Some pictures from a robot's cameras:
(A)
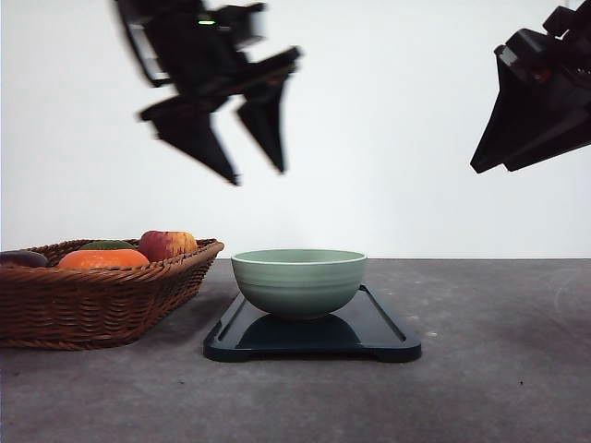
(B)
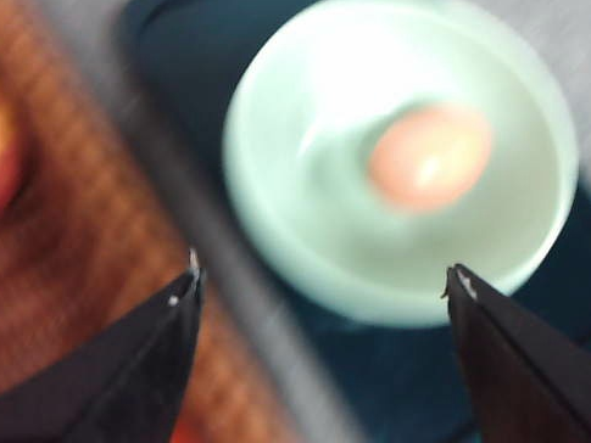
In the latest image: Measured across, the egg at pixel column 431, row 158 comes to 61 mm.
